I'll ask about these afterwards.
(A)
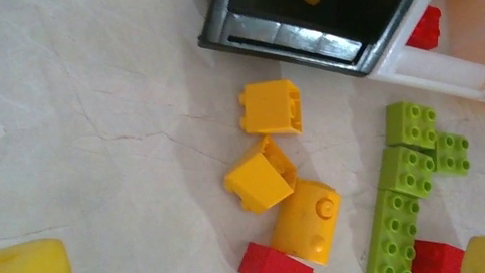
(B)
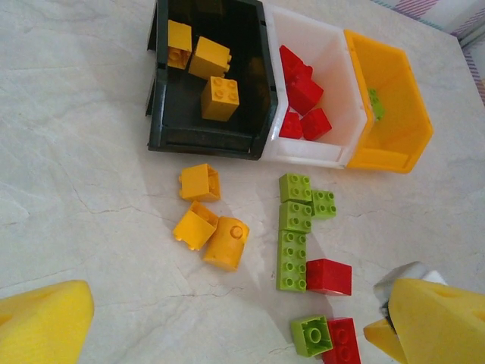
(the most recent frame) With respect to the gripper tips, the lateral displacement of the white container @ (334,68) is five inches right.
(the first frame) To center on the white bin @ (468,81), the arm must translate right.
